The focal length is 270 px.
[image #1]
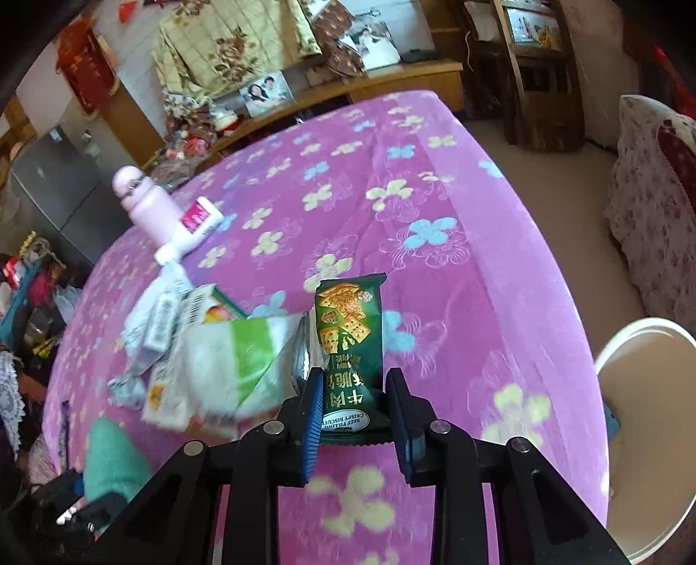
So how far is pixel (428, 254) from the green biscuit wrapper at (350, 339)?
4.0 inches
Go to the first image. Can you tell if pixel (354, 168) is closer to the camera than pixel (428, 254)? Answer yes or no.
no
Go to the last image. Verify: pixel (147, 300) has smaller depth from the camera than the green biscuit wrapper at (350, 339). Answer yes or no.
no
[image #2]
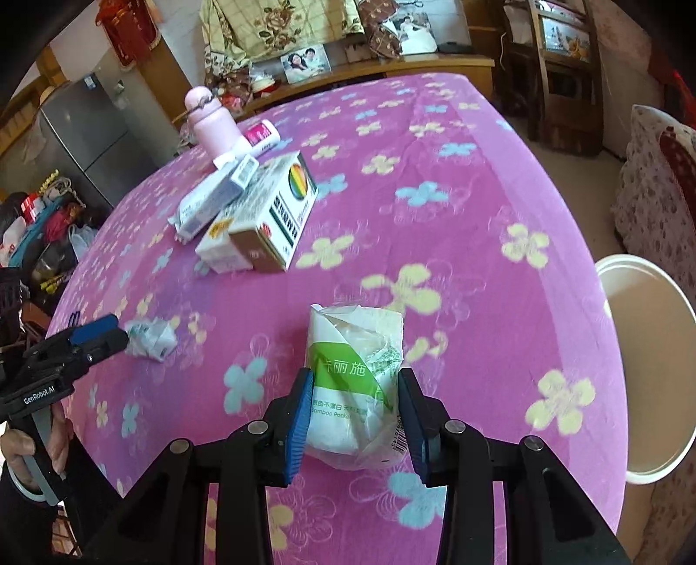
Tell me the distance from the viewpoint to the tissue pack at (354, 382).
4.1 inches
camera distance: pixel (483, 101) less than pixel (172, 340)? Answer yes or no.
no
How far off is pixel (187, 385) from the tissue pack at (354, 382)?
5.9 inches
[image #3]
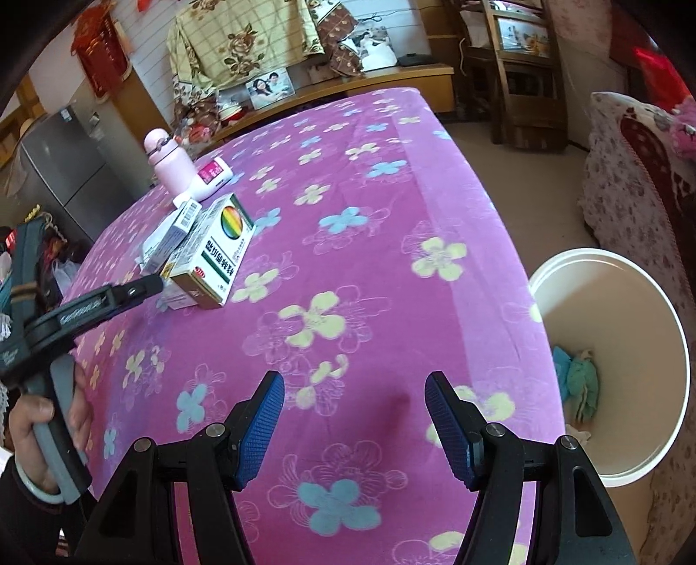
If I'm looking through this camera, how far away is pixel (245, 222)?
9.8 inches
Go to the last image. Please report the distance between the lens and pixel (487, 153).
38.5 inches
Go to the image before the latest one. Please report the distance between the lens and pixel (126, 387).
7.8 inches
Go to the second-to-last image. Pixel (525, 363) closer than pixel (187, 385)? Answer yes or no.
yes
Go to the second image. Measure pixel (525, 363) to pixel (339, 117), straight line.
17.6 inches
